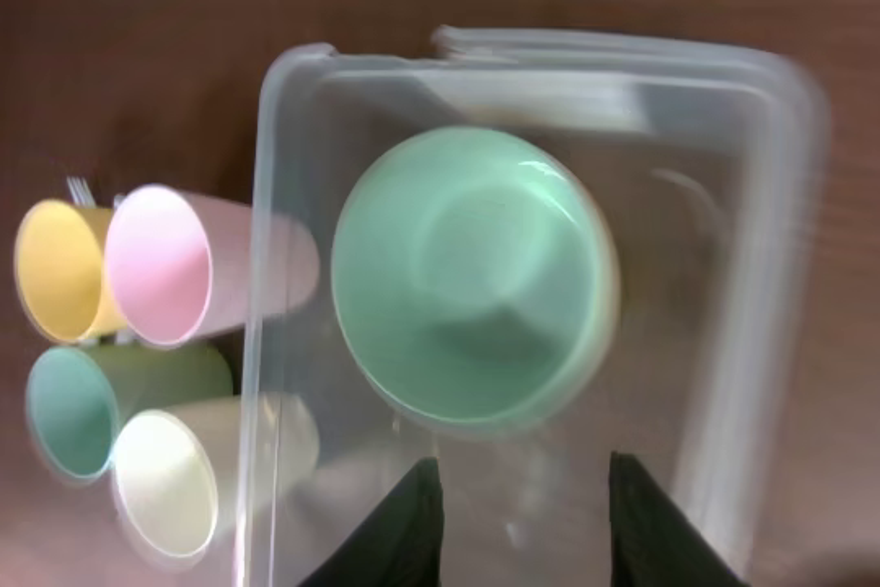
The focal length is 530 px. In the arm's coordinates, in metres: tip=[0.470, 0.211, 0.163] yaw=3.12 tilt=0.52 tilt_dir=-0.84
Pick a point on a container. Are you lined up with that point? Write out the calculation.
Container: at (698, 353)
Where the gripper would land: (645, 346)
Offset right in the image ≈ 0.024 m
Offset up in the image ≈ -0.001 m
Image right, in the arm's axes = (cos(yaw), sin(yaw)) = (cos(3.12), sin(3.12)) = (-1.000, 0.022)
Image up, in the arm's axes = (-sin(yaw), cos(yaw)) = (-0.022, -1.000)
Move = offset right × image right + offset up × image up = 0.024 × (-1.000, 0.022) + (-0.001) × (-0.022, -1.000) = (-0.024, 0.002) m
Goal = tip + move = (0.470, 0.211) + (-0.024, 0.002) = (0.446, 0.213) m
Distance to move = √((-0.024)² + 0.002²) = 0.024 m
Lined up (within 0.02 m)? 0.024 ≥ 0.02, so no
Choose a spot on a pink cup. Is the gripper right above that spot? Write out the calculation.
Pink cup: at (180, 230)
Where the gripper would land: (645, 346)
Offset right in the image ≈ -0.239 m
Offset up in the image ≈ 0.056 m
Image right, in the arm's axes = (cos(yaw), sin(yaw)) = (cos(3.12), sin(3.12)) = (-1.000, 0.022)
Image up, in the arm's axes = (-sin(yaw), cos(yaw)) = (-0.022, -1.000)
Move = offset right × image right + offset up × image up = -0.239 × (-1.000, 0.022) + 0.056 × (-0.022, -1.000) = (0.238, -0.061) m
Goal = tip + move = (0.470, 0.211) + (0.238, -0.061) = (0.708, 0.150) m
Distance to move = √(0.238² + (-0.061)²) = 0.246 m
Lined up (within 0.02 m)? 0.246 ≥ 0.02, so no
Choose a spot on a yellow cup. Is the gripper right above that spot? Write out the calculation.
Yellow cup: at (59, 243)
Where the gripper would land: (645, 346)
Offset right in the image ≈ -0.328 m
Offset up in the image ≈ 0.049 m
Image right, in the arm's axes = (cos(yaw), sin(yaw)) = (cos(3.12), sin(3.12)) = (-1.000, 0.022)
Image up, in the arm's axes = (-sin(yaw), cos(yaw)) = (-0.022, -1.000)
Move = offset right × image right + offset up × image up = -0.328 × (-1.000, 0.022) + 0.049 × (-0.022, -1.000) = (0.327, -0.056) m
Goal = tip + move = (0.470, 0.211) + (0.327, -0.056) = (0.797, 0.155) m
Distance to move = √(0.327² + (-0.056)²) = 0.332 m
Lined up (within 0.02 m)? 0.332 ≥ 0.02, so no
